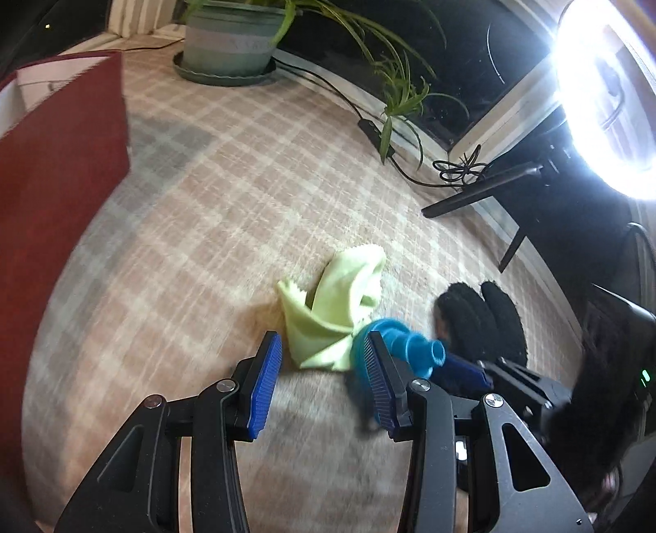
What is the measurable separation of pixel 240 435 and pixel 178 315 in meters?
0.086

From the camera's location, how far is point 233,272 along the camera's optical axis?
5.91 inches

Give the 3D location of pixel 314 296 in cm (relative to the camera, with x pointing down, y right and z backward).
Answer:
(1.6, -0.6, -16.8)

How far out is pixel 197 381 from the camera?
0.376 feet

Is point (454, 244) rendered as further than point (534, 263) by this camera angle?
No

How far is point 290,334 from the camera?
13.2 cm

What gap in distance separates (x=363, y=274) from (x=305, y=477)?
0.134 m

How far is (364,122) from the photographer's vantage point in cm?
29.9

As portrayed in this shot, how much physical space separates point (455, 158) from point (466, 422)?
401 millimetres

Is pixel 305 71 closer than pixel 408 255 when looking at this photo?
No

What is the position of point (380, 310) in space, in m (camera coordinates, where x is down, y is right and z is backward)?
(0.029, 0.043, -0.186)

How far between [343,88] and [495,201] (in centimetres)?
33.5

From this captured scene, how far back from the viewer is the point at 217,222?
0.159 m

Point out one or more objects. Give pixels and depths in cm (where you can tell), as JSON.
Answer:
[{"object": "funnel", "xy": [401, 345], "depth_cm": 14.3}, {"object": "ring light", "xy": [610, 94]}, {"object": "cloth", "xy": [335, 312], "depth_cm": 14.2}]

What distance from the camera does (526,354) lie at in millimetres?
186

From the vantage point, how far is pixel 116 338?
3.99 inches

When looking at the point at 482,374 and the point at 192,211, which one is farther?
the point at 192,211

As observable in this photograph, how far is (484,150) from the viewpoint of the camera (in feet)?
0.955
